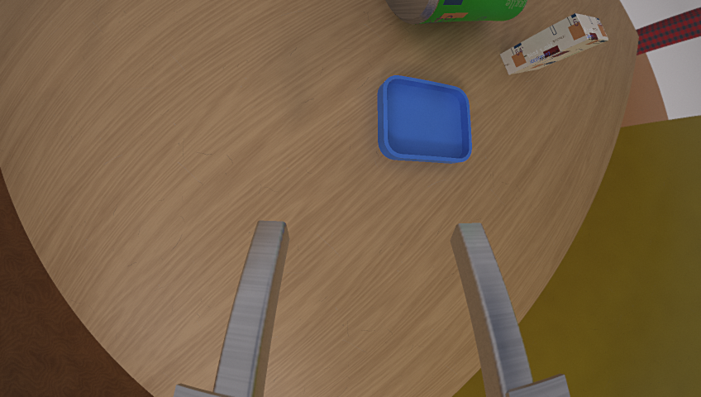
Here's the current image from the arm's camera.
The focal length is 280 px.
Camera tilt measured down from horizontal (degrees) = 76
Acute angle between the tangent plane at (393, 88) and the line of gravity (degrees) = 90
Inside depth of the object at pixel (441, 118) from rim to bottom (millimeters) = 9
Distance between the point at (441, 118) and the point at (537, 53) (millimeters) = 112
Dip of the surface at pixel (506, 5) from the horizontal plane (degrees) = 68
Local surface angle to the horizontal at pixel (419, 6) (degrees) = 90
